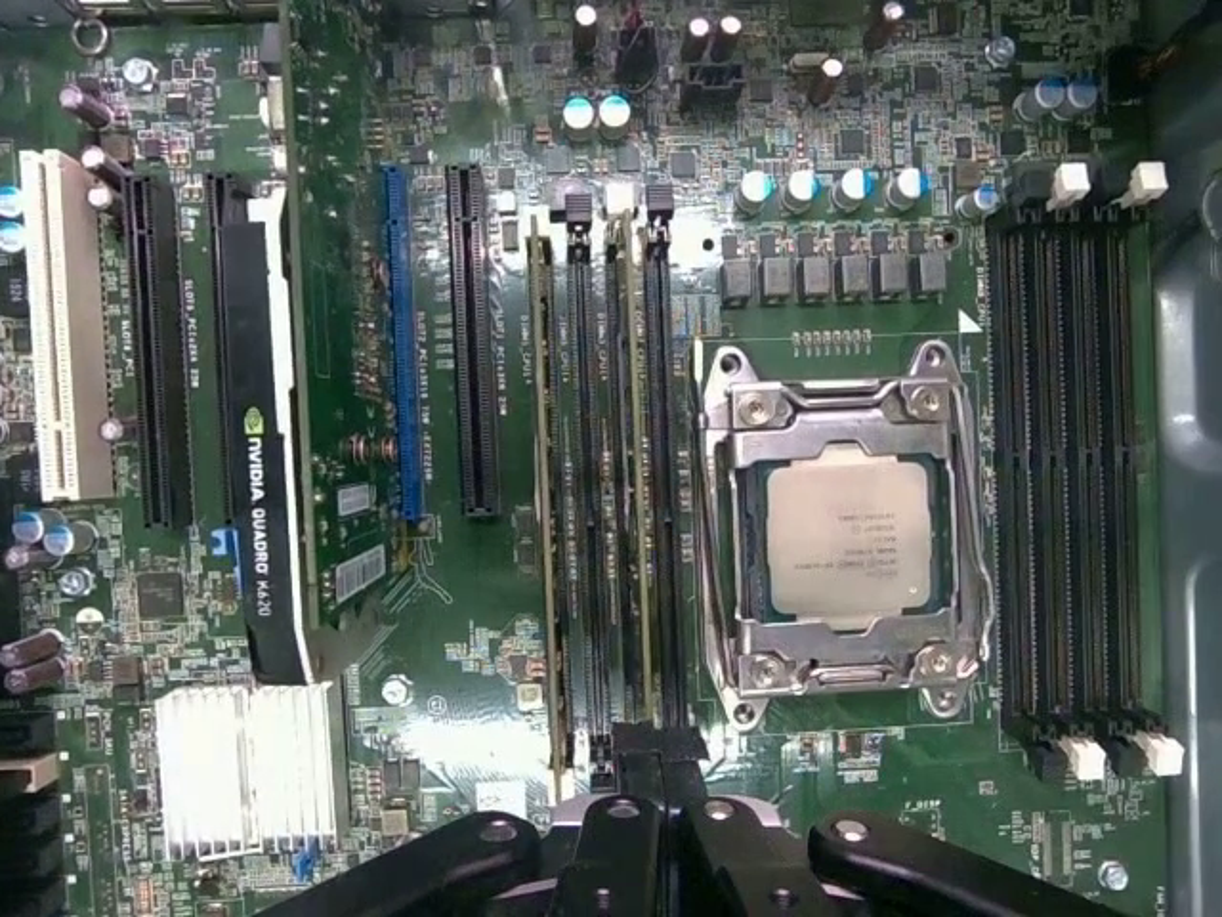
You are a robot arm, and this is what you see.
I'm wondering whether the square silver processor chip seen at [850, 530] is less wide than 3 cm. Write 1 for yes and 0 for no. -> 0
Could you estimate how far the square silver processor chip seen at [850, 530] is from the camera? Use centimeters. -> 19.7
